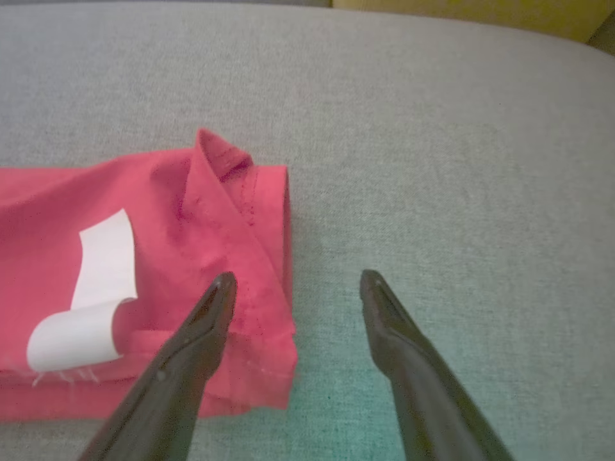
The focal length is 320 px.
Checking: how far is the surface at <514, 444> from my camera right now (cm)?
Answer: Approximately 12.2 centimeters.
Tell me how far into the scene the surface at <470, 417> sits, measured from the camera. Use cm.
Answer: Approximately 5.8 centimeters.
Checking: how far is the surface at <290, 221> from my camera right now (cm)?
Answer: Approximately 15.5 centimeters.
Which is the far one, the surface at <571, 442> or the surface at <562, 131>?
Answer: The surface at <562, 131>.
Compute the depth of the surface at <148, 145> in camera coordinates. Use cm.
Answer: Approximately 16.7 centimeters.
How far does the surface at <405, 374> lie from the point of view of this shot (cm)?
Answer: Approximately 7.3 centimeters.
